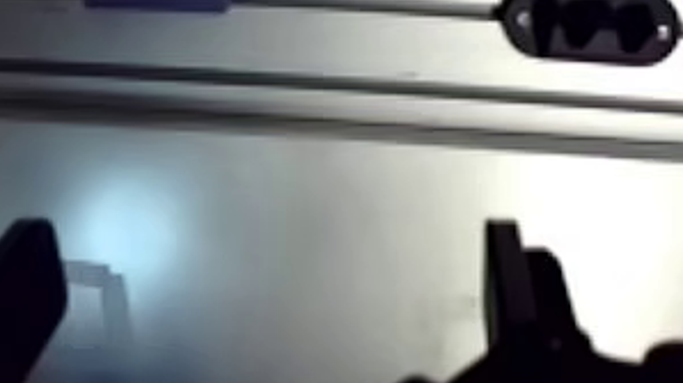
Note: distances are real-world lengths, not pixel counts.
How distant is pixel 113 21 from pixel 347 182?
0.562 feet

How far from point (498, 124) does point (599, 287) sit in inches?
5.22

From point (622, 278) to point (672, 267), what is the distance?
35 millimetres

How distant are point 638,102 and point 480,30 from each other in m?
0.109

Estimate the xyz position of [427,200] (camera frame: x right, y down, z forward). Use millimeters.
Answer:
(52, 6, 537)

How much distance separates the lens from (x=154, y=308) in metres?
0.592

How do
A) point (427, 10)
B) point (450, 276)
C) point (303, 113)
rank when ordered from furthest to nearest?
point (450, 276)
point (303, 113)
point (427, 10)

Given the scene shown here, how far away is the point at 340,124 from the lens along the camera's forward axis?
0.526m

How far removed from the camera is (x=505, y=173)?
1.711 ft

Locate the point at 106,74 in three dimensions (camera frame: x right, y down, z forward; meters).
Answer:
(-0.145, -0.070, 0.525)

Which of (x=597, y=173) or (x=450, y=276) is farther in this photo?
(x=450, y=276)

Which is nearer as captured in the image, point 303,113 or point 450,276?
point 303,113

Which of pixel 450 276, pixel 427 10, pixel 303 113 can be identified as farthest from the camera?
pixel 450 276

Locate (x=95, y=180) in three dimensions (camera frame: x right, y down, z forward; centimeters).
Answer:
(-15.7, -0.6, 54.5)

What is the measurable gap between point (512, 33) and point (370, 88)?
91 millimetres

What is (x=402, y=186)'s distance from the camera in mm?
533

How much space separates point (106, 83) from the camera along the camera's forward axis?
1.727 feet

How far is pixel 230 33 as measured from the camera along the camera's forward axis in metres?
0.504

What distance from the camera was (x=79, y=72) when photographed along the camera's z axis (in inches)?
20.75

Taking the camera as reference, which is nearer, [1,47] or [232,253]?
[1,47]

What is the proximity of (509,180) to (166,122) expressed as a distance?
0.691ft

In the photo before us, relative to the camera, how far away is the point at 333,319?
0.586 m

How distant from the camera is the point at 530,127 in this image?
519 mm
